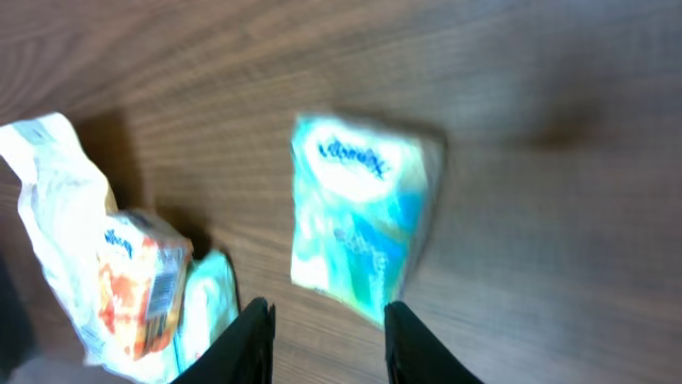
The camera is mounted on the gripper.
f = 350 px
Say the depth of the Kleenex pack @ (368, 169). Answer in a sentence. -> I'd say 11.8 cm.
How far is the barcode @ (162, 294) from the end effector fingertips? Tell me briefly. -> 14.3 cm away.
So if I just push forward from here, do I pass within 2 cm of the Kleenex pack @ (368, 169)? Answer yes or no. -> No
